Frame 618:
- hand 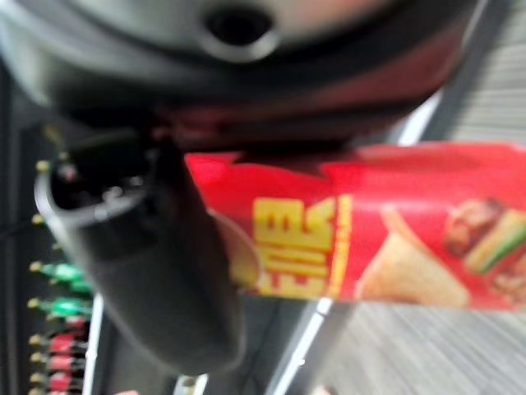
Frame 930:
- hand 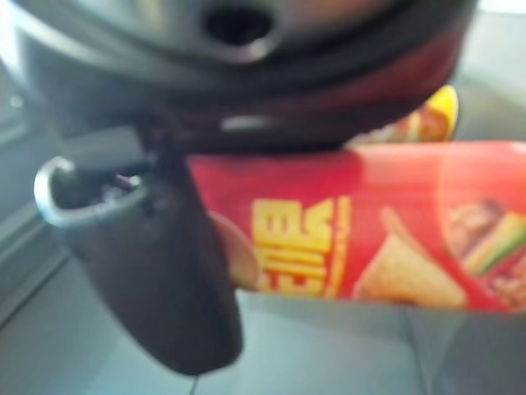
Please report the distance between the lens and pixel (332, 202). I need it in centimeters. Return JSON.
{"value_cm": 6.6}
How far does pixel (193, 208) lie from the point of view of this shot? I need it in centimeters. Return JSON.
{"value_cm": 5.5}
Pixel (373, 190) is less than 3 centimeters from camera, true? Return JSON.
{"value": false}
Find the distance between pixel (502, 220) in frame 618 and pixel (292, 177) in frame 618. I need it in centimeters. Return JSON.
{"value_cm": 5.6}
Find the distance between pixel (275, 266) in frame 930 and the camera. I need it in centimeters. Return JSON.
{"value_cm": 6.9}
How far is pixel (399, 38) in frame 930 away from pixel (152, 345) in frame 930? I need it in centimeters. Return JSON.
{"value_cm": 8.8}
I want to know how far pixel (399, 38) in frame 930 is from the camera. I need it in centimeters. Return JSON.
{"value_cm": 4.3}
